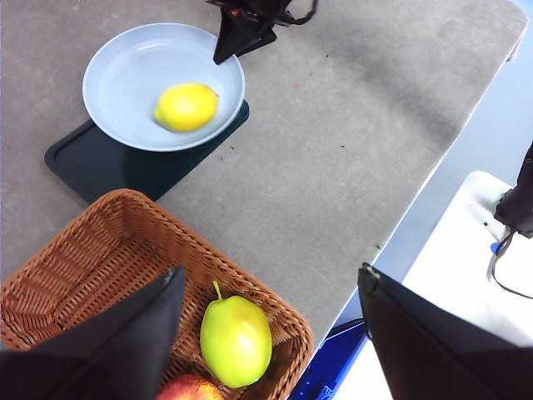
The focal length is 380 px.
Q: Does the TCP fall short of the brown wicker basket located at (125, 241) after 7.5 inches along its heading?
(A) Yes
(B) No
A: A
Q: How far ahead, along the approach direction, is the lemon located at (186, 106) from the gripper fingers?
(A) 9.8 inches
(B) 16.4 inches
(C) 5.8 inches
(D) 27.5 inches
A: B
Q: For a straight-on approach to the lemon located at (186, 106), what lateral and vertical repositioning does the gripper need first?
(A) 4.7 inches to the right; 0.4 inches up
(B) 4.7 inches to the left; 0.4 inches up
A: B
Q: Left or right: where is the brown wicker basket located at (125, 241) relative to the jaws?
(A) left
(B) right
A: A
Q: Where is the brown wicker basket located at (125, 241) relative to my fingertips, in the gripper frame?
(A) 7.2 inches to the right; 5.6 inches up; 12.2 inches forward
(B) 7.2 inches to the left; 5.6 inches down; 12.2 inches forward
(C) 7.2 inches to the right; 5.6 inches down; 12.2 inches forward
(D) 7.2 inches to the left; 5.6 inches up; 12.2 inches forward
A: B
